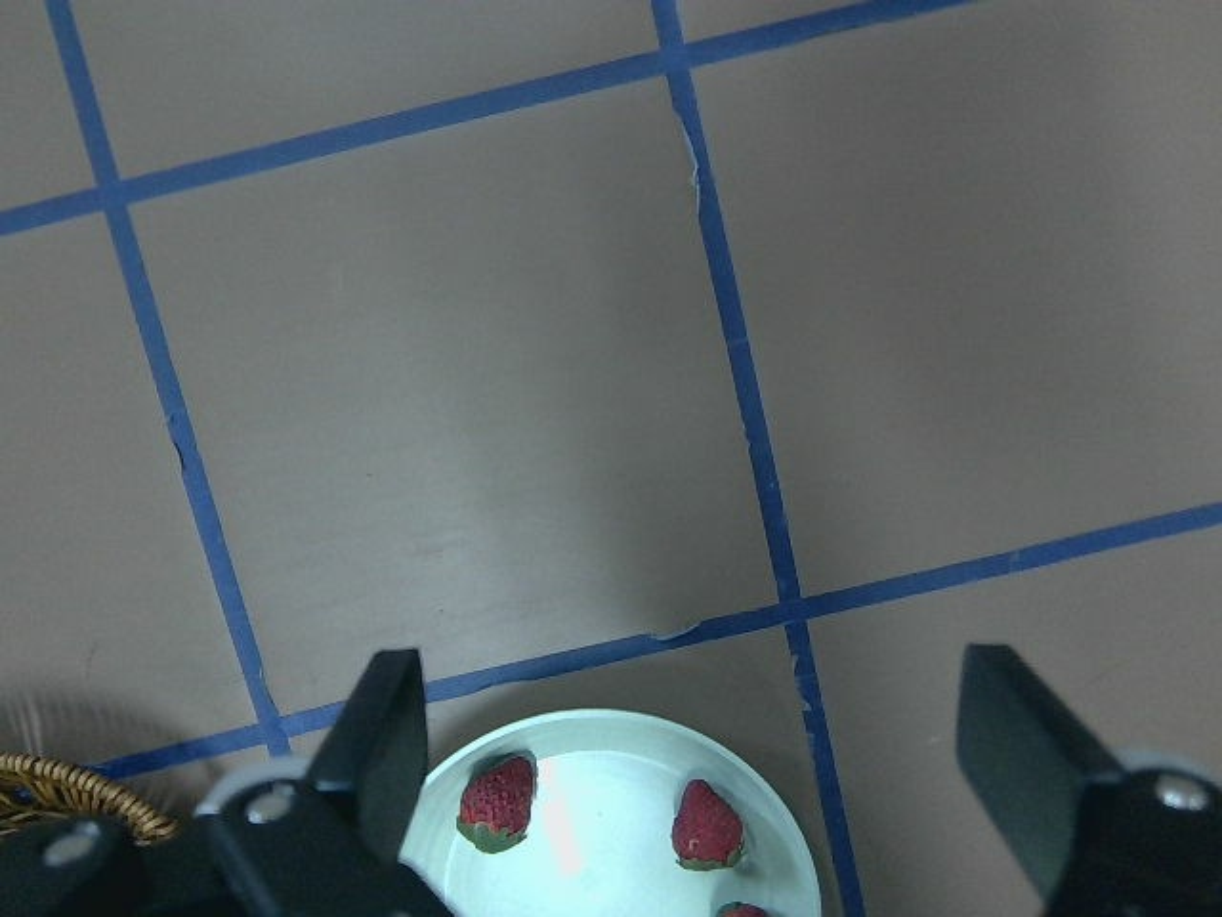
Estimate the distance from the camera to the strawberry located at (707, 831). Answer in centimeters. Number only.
37.3

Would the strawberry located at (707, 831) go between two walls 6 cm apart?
Yes.

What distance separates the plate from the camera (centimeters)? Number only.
40.2

